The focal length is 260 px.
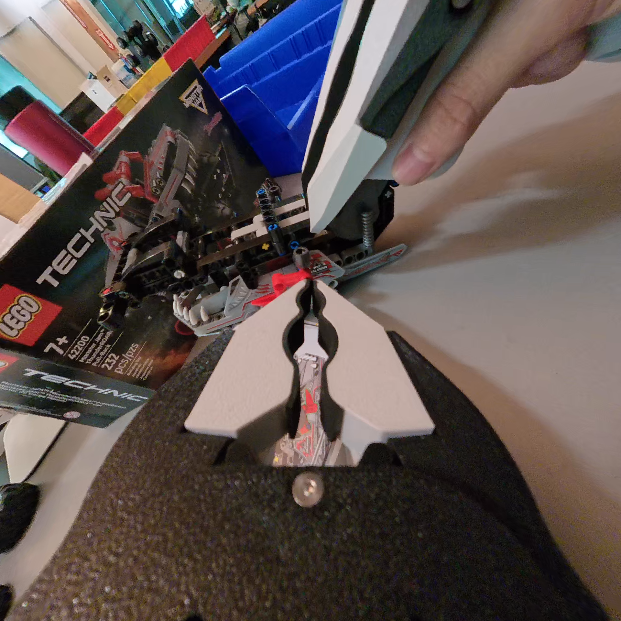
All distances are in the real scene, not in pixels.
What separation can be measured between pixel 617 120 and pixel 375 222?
0.515 ft

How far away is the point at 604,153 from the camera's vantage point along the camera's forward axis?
15.3 centimetres

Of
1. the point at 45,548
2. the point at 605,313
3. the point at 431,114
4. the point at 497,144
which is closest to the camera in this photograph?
the point at 431,114

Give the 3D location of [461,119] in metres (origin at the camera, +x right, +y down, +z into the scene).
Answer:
(0.052, -0.066, 0.090)

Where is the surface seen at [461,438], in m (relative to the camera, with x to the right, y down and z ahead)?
(0.036, 0.031, 0.063)

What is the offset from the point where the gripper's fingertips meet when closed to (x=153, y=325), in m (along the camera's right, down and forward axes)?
(-0.136, 0.027, 0.073)

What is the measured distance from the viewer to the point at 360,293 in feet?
0.628

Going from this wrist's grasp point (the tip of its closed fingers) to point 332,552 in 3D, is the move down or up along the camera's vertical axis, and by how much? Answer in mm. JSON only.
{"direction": "down", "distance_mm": 54}

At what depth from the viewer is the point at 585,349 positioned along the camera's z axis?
0.379 ft

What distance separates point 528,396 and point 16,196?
1.391 ft

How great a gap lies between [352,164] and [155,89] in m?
0.238

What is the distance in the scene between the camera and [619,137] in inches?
6.03

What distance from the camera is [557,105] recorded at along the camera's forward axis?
0.186 metres

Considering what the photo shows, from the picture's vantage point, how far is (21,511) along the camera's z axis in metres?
0.245

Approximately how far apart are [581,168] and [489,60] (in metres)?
0.131

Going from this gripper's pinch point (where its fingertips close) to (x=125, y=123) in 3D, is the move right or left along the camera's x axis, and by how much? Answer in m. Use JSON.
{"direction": "left", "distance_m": 0.146}

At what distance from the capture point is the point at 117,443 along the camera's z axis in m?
0.061

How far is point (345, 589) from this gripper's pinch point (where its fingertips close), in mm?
127

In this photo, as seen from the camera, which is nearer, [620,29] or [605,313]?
[620,29]

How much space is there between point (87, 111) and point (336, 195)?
272.7 centimetres

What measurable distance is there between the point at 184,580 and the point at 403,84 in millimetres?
129

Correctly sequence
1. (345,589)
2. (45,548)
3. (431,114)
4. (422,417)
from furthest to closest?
(45,548) → (431,114) → (422,417) → (345,589)

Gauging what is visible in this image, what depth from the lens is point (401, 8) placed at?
69 mm

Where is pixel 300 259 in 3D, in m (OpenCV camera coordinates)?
(-0.006, -0.029, 0.146)

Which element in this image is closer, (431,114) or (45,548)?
(431,114)

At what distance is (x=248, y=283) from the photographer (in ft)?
0.516
